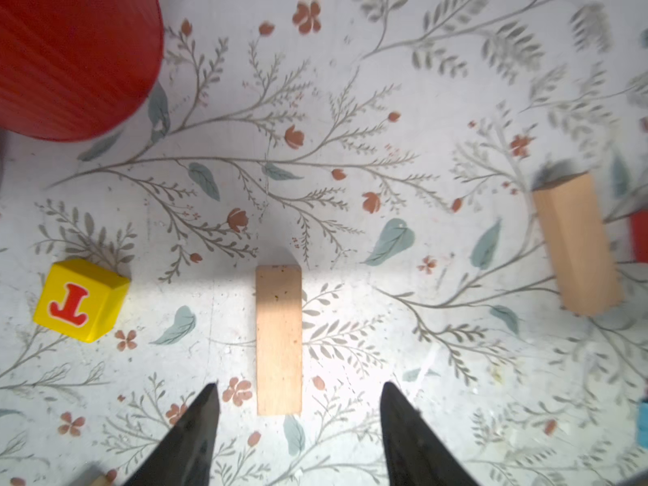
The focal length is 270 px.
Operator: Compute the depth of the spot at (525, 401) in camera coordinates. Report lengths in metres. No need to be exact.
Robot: 0.19m
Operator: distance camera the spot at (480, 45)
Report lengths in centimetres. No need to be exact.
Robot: 17cm
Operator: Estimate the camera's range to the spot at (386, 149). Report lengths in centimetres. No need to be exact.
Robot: 16cm
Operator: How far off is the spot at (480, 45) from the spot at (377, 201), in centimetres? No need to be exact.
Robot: 10cm
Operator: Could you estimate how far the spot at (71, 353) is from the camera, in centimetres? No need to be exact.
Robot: 14cm
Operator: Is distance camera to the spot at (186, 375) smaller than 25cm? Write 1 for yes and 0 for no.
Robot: 1
